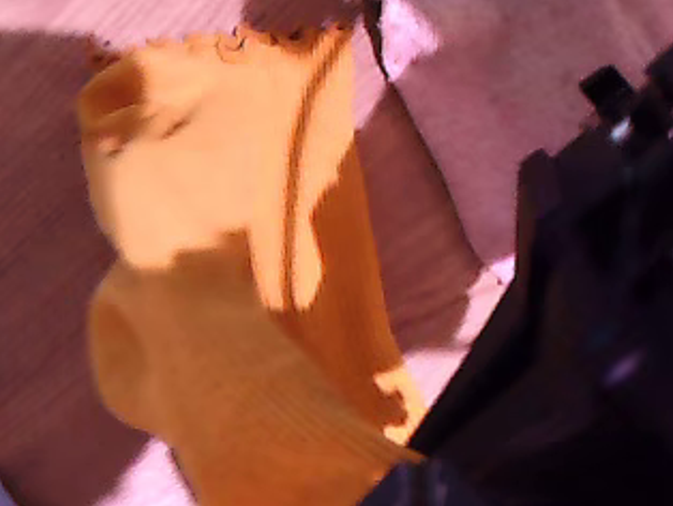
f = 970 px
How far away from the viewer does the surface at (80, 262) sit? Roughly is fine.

0.32 meters

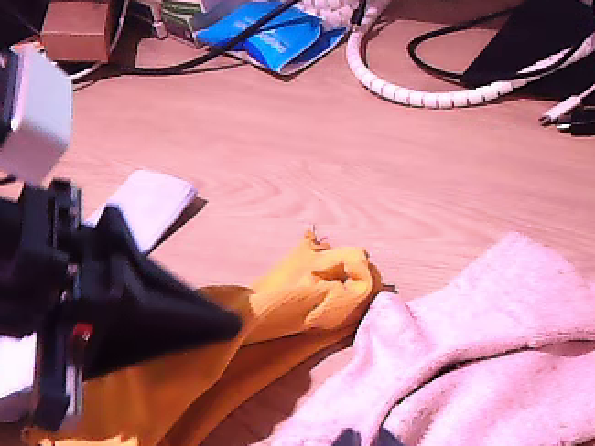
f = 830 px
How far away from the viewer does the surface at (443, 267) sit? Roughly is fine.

0.50 meters

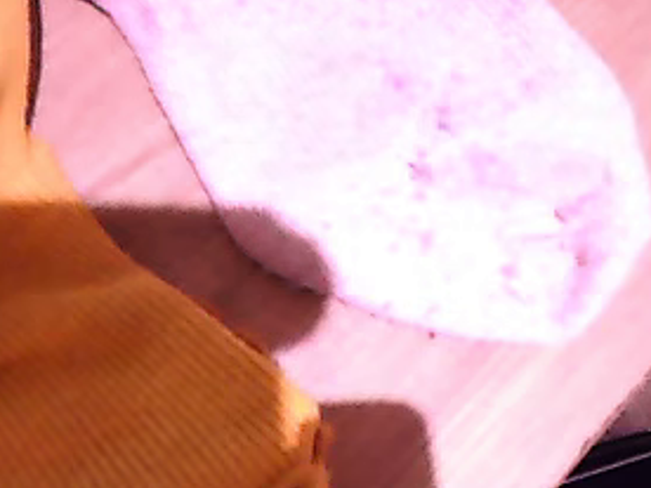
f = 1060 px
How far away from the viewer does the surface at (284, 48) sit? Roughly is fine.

0.25 meters

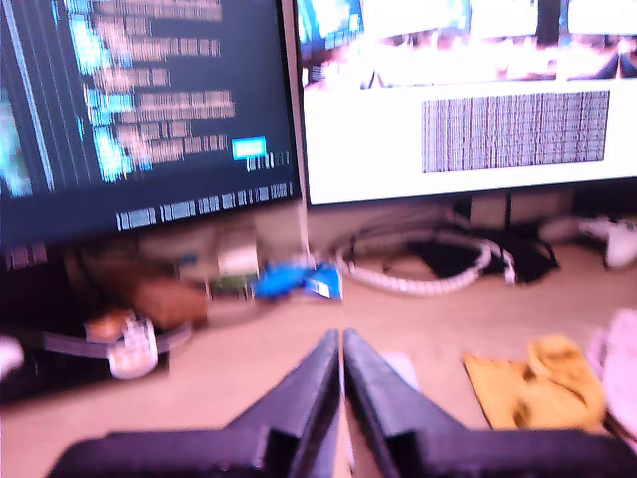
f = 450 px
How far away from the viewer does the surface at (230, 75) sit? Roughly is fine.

0.51 meters

